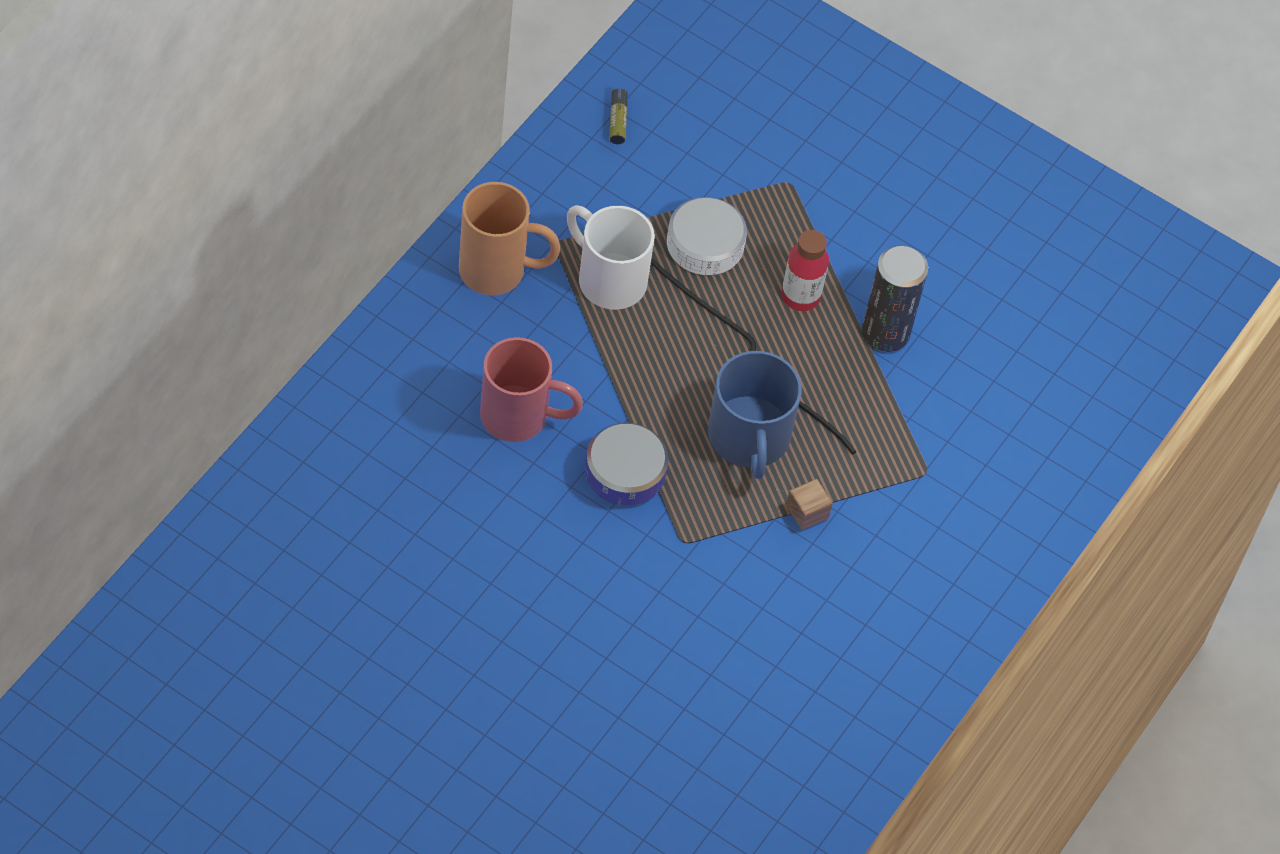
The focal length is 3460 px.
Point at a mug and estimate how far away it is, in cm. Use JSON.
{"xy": [754, 410], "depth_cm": 366.2}
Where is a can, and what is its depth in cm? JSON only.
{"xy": [894, 298], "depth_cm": 362.8}
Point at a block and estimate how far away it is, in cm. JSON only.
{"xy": [809, 504], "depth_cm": 357.3}
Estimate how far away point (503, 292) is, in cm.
372.0
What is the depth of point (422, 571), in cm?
353.4
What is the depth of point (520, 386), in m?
3.657
